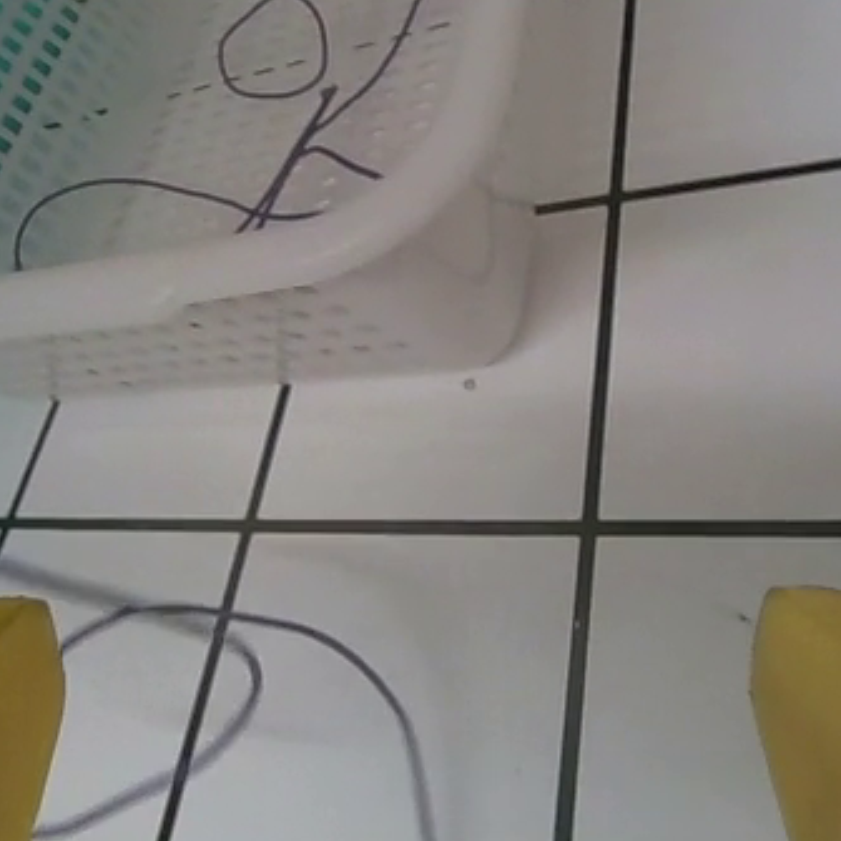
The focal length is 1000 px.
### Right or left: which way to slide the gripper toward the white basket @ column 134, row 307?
left

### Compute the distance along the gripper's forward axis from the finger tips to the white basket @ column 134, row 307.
approx. 10.2 cm

